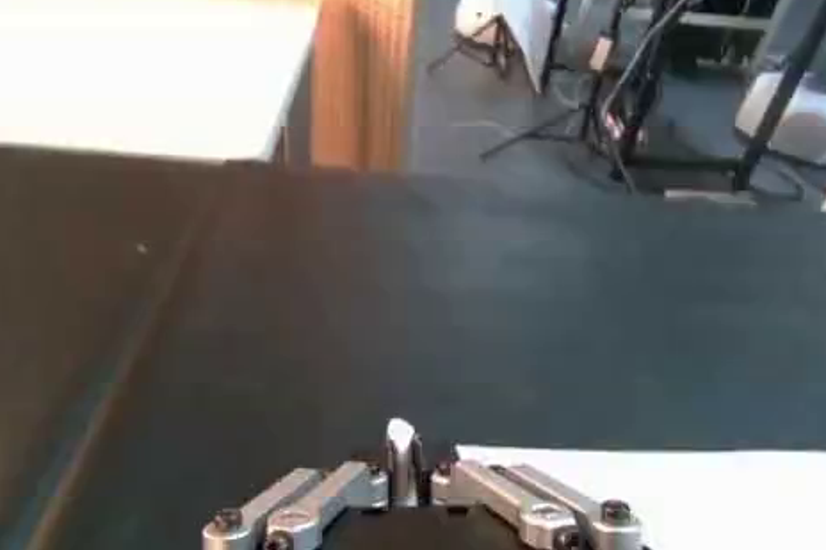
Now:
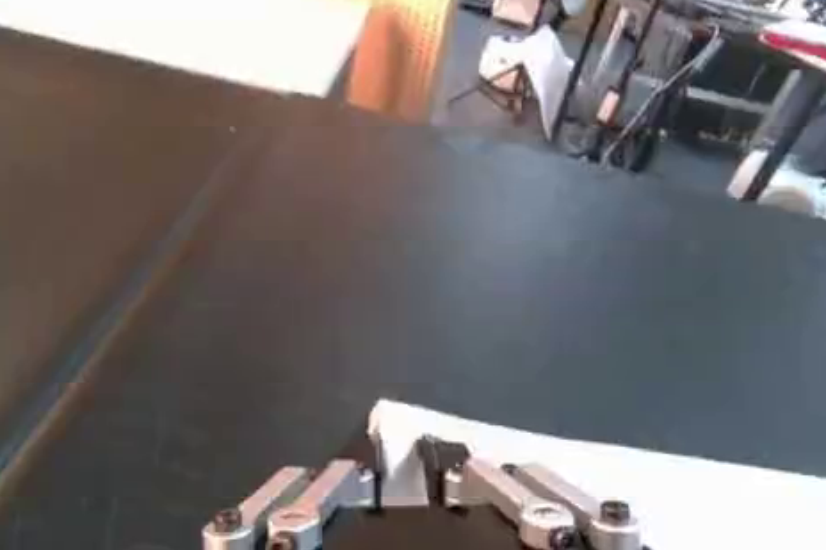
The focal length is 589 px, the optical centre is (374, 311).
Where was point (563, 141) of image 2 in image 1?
[554, 93]
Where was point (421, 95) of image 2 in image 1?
[395, 85]
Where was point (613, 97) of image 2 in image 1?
[605, 42]
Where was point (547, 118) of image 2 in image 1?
[534, 70]
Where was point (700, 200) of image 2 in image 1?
[778, 225]
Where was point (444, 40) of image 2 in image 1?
[412, 20]
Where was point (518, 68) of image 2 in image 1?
[497, 21]
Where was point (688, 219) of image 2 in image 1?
[773, 266]
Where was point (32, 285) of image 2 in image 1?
out of view
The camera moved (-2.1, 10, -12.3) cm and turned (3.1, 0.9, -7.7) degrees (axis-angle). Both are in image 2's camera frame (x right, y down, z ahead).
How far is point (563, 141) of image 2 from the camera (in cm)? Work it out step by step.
Match in image 1: (554, 93)
Lens distortion: small
Corrected for the turn = (554, 93) rotated by (-3.1, -0.9, 7.7) degrees = (566, 154)
Parallax in y = 154 - 141 = 13 px
Pixels from centre = 154 - 311 = -157 px
Depth = (focal length * move down - pixels from centre * move ahead) / parallax = (589 * 10 - (-157) * (-12.3)) / 13 = (5890 - 1931.1) / 13 = 3958.9 / 13 = 304.5 cm
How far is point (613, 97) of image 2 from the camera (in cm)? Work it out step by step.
Match in image 1: (605, 42)
Lens distortion: small
Corrected for the turn = (605, 42) rotated by (-3.1, -0.9, 7.7) degrees = (620, 113)
Parallax in y = 113 - 97 = 16 px
Pixels from centre = 113 - 311 = -198 px
Depth = (focal length * move down - pixels from centre * move ahead) / parallax = (589 * 10 - (-198) * (-12.3)) / 16 = (5890 - 2435.4) / 16 = 3454.6 / 16 = 215.9 cm
